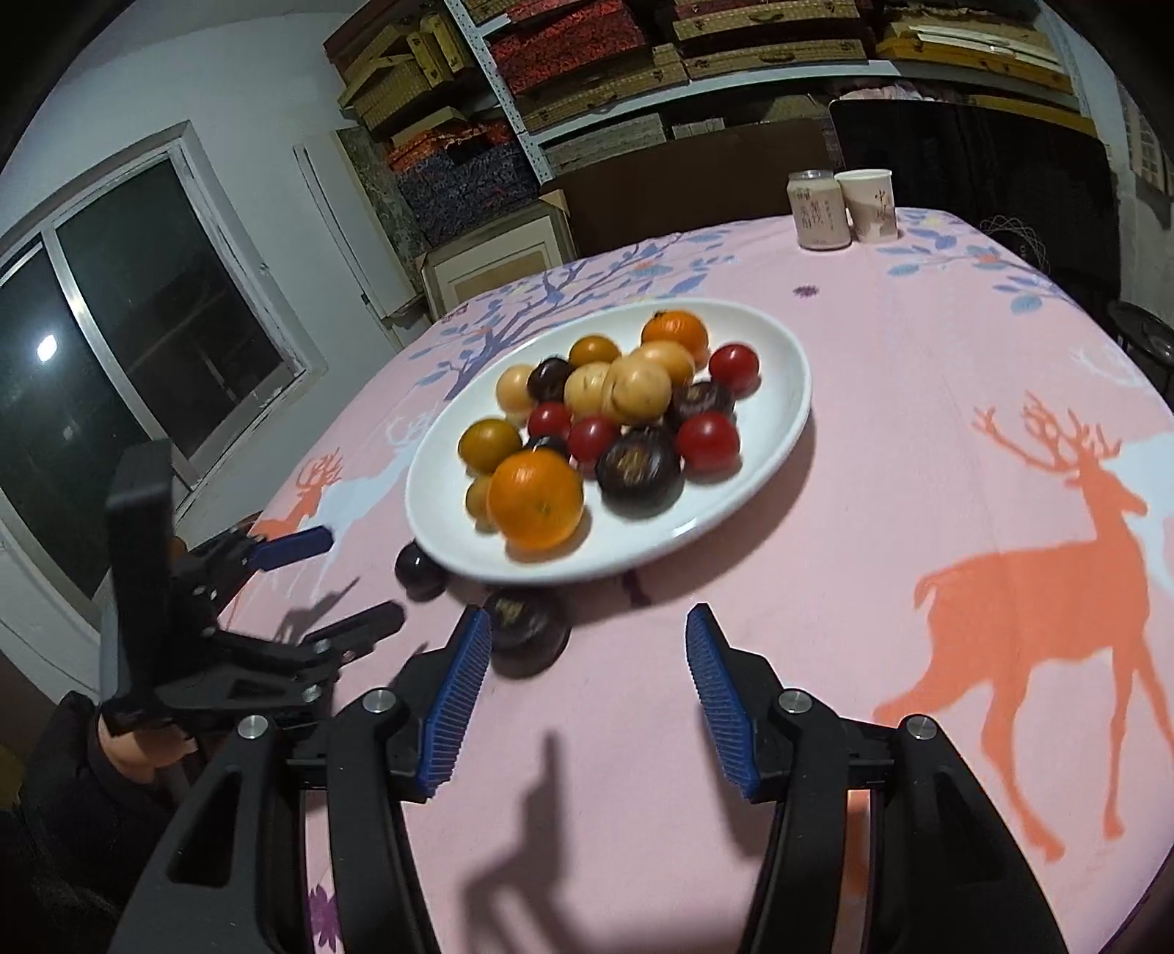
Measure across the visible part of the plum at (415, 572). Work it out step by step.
True span ≈ 3.3 cm
Edges: (397, 555), (440, 595)
Span in pixels = √((440 - 397)² + (595 - 555)²) = 59 px
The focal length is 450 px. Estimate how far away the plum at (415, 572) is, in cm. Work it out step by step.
Depth = focal length · true span / span in pixels = 450 · 3.3 / 59 = 25.2 cm
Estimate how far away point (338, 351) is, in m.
1.334
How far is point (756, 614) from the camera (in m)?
0.168
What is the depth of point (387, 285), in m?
1.462
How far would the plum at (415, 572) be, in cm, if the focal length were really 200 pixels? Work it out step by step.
Depth = focal length · true span / span in pixels = 200 · 3.3 / 59 = 11.2 cm
